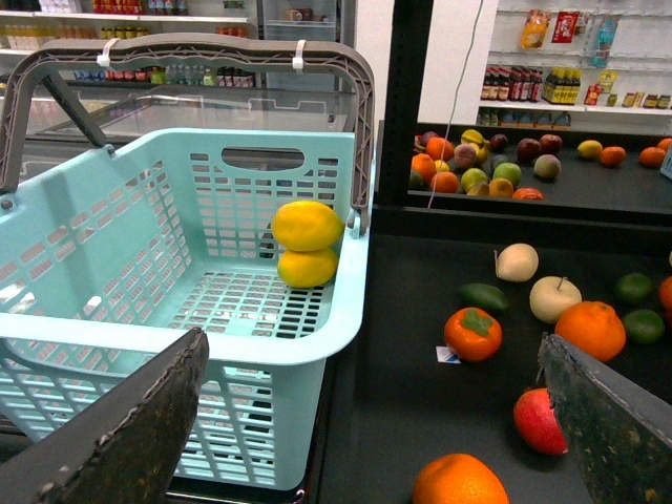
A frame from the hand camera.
Operator: Is the light-blue basket near 126,347 set back farther from the camera than the spot at pixel 214,155? Reply YES or NO.
Robot: NO
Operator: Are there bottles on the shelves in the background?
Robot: Yes, there are bottles on the shelves in the background.
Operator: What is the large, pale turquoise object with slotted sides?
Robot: It is a shopping basket.
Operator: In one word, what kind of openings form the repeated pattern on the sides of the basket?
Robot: Slots
Operator: Roughly how much farther back than the spot at pixel 37,290 is the black shelf near 420,347 in centimetres?
Robot: About 35.5cm.
